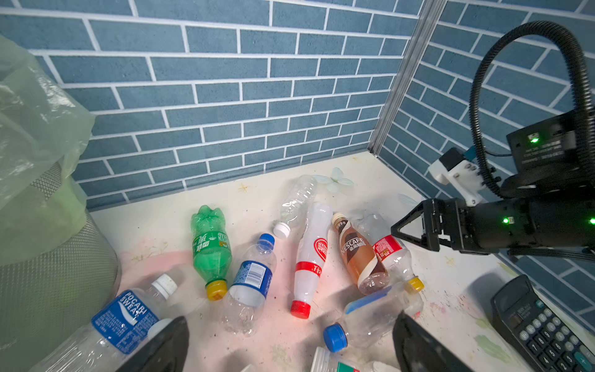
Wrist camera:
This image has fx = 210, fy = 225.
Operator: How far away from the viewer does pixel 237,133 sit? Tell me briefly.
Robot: Depth: 0.509 meters.
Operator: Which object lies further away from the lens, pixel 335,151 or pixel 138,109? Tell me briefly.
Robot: Pixel 335,151 is further away.
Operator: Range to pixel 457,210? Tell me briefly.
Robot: Its depth is about 0.281 meters.
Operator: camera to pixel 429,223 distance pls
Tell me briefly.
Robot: Its depth is about 0.288 meters.
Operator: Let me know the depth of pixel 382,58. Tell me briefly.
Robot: It's 0.564 meters away.
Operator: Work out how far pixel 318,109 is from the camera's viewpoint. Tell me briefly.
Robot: 0.573 meters or so.
